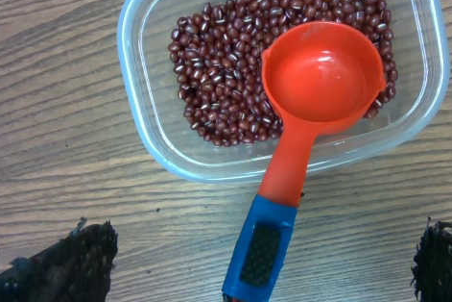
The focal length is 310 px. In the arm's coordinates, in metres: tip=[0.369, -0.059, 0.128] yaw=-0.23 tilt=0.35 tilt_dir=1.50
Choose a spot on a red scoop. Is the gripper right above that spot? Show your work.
Red scoop: pixel (322, 69)
Spot straight below the gripper: (276, 192)
Gap right in the image ≈ 0.025 m
Gap up in the image ≈ 0.062 m
Image right, in the arm's axes = (cos(yaw), sin(yaw)) = (cos(-0.23), sin(-0.23)) = (0.974, -0.228)
Image up, in the arm's axes = (-sin(yaw), cos(yaw)) = (0.228, 0.974)
Move = gap right · image right + gap up · image up = 0.025 · (0.974, -0.228) + 0.062 · (0.228, 0.974) = (0.038, 0.055) m
Goal = tip + move = (0.369, -0.059) + (0.038, 0.055) = (0.407, -0.004) m
Distance to move = √(0.038² + 0.055²) = 0.067 m
Lined up (within 0.02 m)? 0.067 ≥ 0.02, so no
